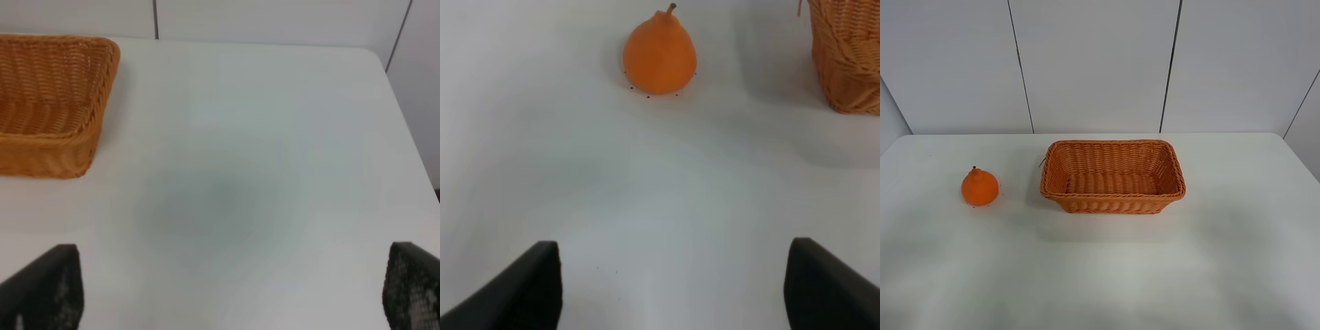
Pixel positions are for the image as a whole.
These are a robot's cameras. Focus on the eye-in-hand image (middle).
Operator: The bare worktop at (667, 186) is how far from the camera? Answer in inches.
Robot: 16.7
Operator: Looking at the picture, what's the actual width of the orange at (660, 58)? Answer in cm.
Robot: 8.3
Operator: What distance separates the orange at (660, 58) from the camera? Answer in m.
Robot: 0.445
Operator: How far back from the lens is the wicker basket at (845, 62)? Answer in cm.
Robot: 36.9
